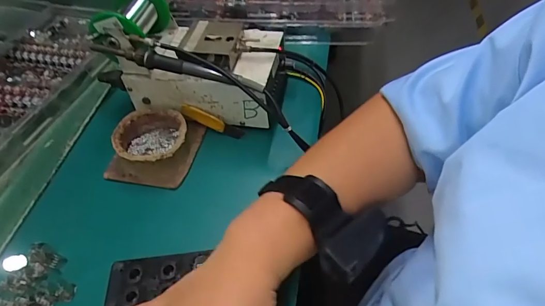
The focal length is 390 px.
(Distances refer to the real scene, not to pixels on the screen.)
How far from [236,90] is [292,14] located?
24.5 centimetres

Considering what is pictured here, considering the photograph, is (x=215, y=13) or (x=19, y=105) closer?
(x=19, y=105)

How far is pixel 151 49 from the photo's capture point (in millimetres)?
433

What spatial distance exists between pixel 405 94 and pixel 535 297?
21.8cm

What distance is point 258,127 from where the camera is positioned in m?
0.479

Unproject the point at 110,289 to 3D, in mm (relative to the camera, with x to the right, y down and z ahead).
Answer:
(-145, 122, 347)

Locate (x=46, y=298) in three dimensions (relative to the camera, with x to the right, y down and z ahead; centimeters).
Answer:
(-21.0, 13.5, 36.1)

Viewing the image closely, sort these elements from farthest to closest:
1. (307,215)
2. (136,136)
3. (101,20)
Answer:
(136,136), (101,20), (307,215)

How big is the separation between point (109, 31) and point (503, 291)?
0.430m

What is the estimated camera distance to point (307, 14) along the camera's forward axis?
23.89 inches

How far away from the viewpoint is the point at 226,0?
62.7 centimetres

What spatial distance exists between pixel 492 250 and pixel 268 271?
156 mm

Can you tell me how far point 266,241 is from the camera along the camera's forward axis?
0.302 m

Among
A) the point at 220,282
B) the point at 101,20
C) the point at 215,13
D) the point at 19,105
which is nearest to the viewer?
the point at 220,282

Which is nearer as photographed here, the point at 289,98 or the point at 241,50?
the point at 241,50

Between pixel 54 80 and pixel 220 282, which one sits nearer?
pixel 220 282

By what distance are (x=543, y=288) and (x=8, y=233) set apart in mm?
466

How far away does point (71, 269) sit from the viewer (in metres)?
0.383

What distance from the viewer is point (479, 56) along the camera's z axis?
0.285m

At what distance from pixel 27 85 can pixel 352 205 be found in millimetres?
497

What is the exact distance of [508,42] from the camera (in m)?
0.258

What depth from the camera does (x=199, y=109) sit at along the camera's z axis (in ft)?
1.555

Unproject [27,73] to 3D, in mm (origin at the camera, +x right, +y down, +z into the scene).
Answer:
(-363, -118, 575)
